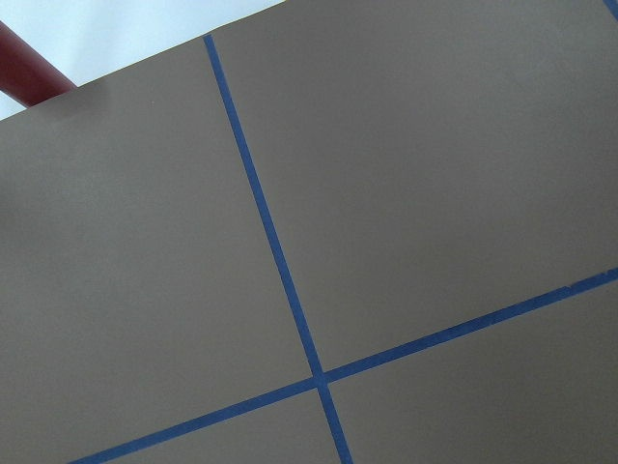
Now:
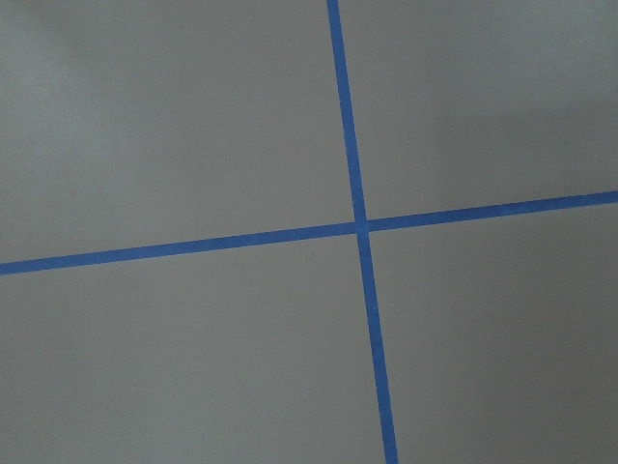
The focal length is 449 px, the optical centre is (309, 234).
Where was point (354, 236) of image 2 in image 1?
[315, 391]
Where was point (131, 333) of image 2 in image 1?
out of view
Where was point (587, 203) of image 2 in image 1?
[523, 311]
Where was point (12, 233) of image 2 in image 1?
[18, 452]
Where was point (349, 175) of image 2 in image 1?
[299, 333]
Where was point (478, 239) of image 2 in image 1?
[430, 368]
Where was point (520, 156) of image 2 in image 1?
[449, 280]
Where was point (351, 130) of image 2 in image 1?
[293, 291]
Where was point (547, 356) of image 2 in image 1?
out of view
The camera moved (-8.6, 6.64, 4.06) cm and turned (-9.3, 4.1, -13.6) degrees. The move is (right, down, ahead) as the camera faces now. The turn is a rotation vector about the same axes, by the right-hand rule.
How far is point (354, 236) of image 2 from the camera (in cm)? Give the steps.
Same point in image 1: (315, 391)
Lens distortion: small
With the camera's turn undone = (315, 391) rotated by (9.3, -4.1, 13.6) degrees = (256, 307)
Parallax in x = 256 - 354 = -98 px
Pixels from centre = 256 - 309 = -53 px
Depth = (focal length · move right - pixels from centre · move ahead) / parallax = (449 · (-8.6) - (-53) · 4.06) / (-98) = (-3861.4 - (-215.18)) / (-98) = -3646.22 / (-98) = 37.2 cm
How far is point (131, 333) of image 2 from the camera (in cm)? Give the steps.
Same point in image 1: out of view, so can't triangulate
Depth ≈ 37.7 cm
